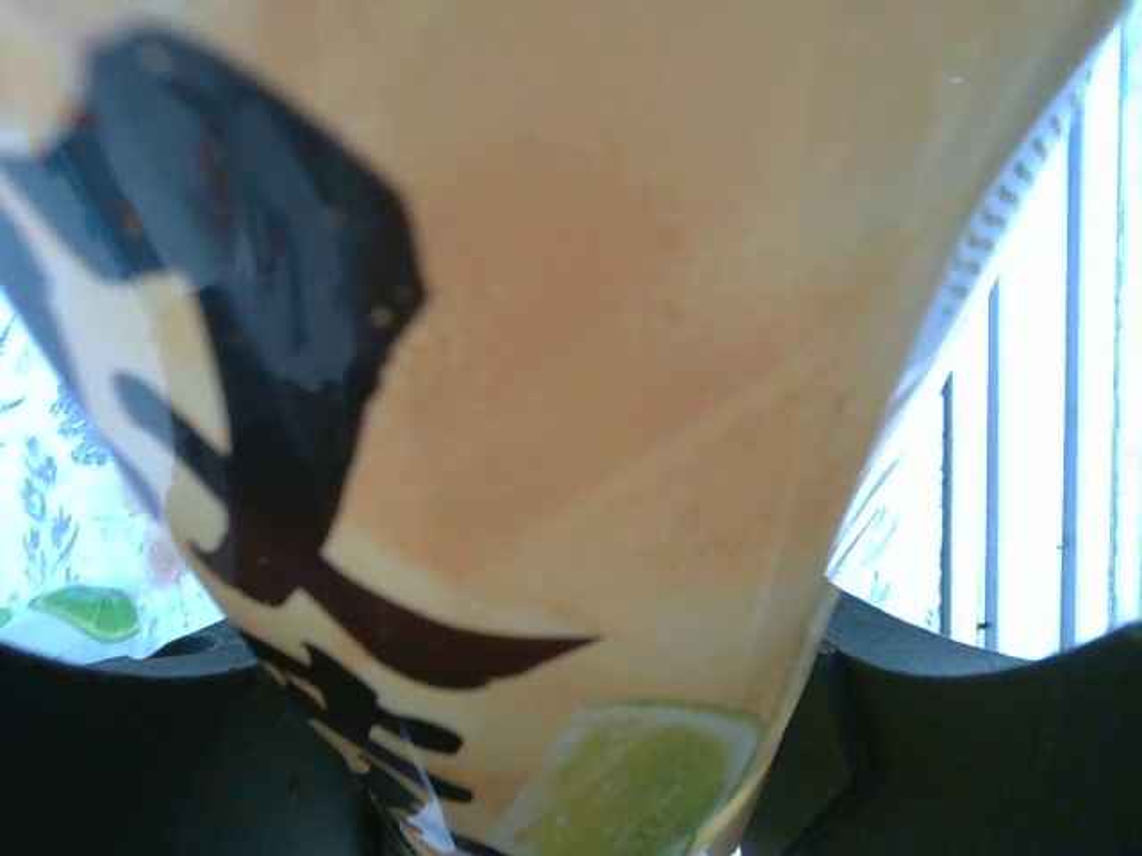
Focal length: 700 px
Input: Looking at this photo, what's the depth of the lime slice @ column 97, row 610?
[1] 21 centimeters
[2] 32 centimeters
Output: [2] 32 centimeters
